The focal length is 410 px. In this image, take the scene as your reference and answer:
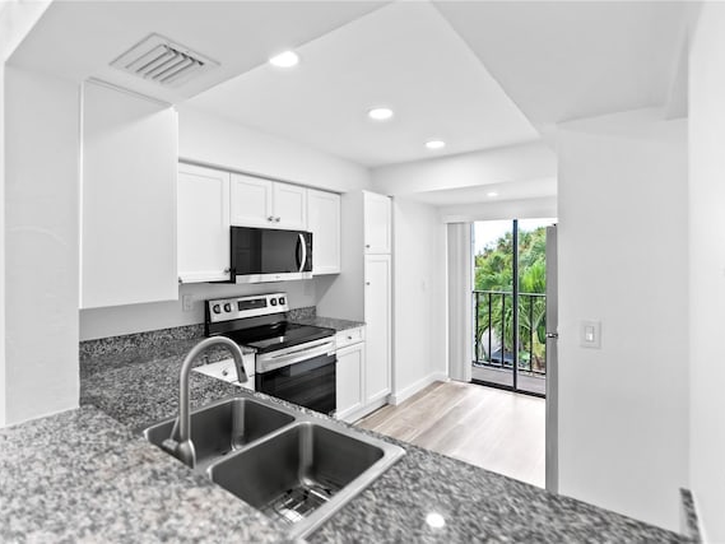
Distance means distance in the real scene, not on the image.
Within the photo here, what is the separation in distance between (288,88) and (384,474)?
203 centimetres

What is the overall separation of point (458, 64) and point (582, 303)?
4.19 ft

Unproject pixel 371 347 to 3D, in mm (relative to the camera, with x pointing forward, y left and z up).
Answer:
(3754, -82, -686)

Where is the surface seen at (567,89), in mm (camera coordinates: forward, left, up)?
(1582, -789, 700)

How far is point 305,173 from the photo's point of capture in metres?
3.37

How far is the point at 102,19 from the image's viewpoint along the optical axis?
1.08 meters

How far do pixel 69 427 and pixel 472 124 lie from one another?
2709 mm

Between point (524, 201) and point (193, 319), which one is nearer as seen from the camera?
point (193, 319)

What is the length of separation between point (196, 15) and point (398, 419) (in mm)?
3400

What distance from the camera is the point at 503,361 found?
4.92 metres

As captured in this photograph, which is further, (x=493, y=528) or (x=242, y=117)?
(x=242, y=117)

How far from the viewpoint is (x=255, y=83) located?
7.25 ft

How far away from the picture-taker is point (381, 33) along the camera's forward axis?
171 centimetres

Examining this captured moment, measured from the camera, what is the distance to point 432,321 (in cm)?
479

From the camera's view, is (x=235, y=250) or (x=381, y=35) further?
(x=235, y=250)

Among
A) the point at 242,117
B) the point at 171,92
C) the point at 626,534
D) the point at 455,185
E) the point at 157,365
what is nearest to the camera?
the point at 626,534

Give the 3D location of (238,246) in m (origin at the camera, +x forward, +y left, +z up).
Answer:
(2.84, 0.85, 0.18)

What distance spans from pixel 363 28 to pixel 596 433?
79.9 inches

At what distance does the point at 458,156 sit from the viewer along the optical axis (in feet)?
11.7

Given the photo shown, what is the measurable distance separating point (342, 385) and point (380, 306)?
0.84 metres

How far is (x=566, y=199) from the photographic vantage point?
1923 millimetres

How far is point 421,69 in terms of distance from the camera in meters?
2.03

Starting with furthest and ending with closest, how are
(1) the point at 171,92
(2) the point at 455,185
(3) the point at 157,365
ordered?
(2) the point at 455,185, (3) the point at 157,365, (1) the point at 171,92
